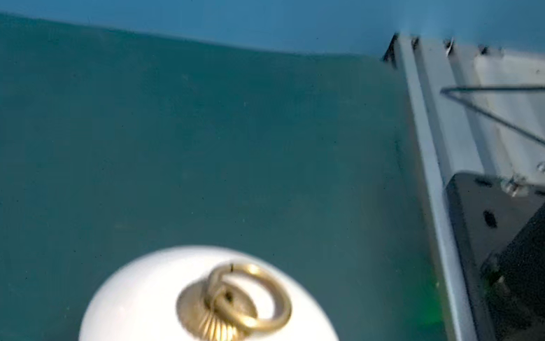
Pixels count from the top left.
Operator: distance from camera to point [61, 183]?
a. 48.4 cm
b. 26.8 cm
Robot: b
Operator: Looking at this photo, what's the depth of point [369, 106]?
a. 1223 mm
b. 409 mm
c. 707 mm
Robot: b
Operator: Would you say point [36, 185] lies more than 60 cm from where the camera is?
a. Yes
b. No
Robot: b
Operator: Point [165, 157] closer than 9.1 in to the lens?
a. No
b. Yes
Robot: a
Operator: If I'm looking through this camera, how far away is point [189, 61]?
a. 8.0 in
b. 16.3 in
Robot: b
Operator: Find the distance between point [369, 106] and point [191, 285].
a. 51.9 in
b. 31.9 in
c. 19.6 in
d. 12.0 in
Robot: d
